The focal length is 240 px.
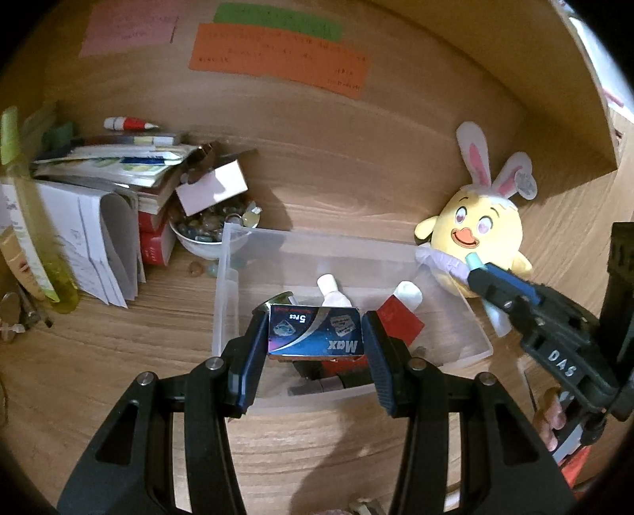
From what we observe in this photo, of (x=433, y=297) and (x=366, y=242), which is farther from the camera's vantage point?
(x=433, y=297)

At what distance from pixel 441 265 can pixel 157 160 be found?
1.081 ft

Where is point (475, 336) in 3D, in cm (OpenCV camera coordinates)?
(17.3, 8.7, 21.5)

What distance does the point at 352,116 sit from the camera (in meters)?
0.269

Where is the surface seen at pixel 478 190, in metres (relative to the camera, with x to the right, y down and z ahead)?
(0.249, -0.102, 0.305)

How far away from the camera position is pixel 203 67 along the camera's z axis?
0.189m

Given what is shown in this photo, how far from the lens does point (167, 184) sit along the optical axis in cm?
20.0

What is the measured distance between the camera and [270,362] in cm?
21.0

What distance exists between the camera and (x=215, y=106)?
0.227 meters

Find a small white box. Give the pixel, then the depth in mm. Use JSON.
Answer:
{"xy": [212, 185], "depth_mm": 223}

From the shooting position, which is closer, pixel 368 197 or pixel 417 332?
pixel 417 332

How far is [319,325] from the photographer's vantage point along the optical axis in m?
0.112

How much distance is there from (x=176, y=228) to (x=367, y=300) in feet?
0.804

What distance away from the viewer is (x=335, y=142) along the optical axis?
291 mm

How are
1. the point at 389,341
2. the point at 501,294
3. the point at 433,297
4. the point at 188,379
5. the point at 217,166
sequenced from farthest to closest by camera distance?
the point at 433,297 > the point at 217,166 > the point at 501,294 > the point at 389,341 > the point at 188,379

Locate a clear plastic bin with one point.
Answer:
[226,285]

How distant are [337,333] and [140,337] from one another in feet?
0.645

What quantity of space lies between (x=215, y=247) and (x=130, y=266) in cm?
9.5

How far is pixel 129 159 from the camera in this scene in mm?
153
